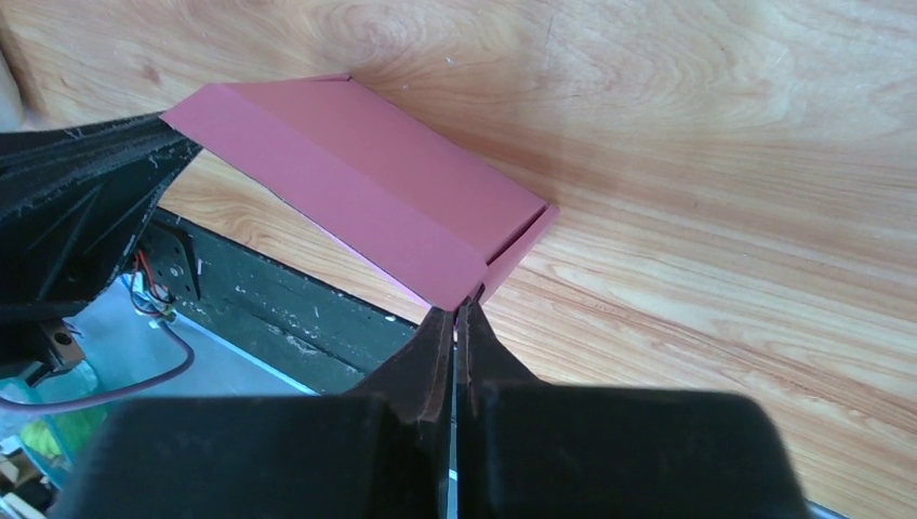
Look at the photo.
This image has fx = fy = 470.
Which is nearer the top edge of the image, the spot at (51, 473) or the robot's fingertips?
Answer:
The robot's fingertips are closer to the top edge than the spot at (51, 473).
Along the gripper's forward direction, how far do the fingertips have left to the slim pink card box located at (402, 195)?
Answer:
Something like 39 mm.
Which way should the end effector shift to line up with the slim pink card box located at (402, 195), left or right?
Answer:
Left!
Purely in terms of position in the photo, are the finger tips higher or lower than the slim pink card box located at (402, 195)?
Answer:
The finger tips are lower in the photo.
